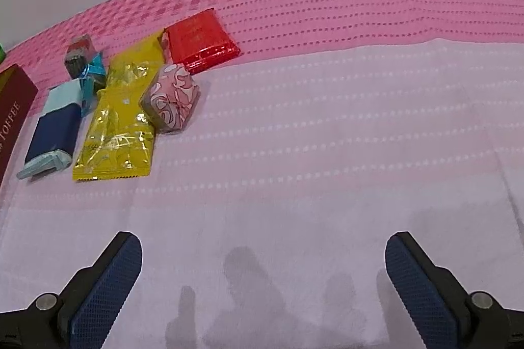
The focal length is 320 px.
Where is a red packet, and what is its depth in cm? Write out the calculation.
Location: (198, 41)
Edge pixels: (169, 55), (225, 31)
Span in pixels = √((225 − 169)² + (55 − 31)²) = 61 px
True span ≈ 5.6 cm
Depth = focal length × true span / span in pixels = 320 × 5.6 / 61 = 29.4 cm
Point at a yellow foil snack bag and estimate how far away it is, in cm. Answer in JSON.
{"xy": [118, 144], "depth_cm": 21.9}
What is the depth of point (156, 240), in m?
0.175
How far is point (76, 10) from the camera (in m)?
0.509
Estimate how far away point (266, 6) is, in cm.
31.7
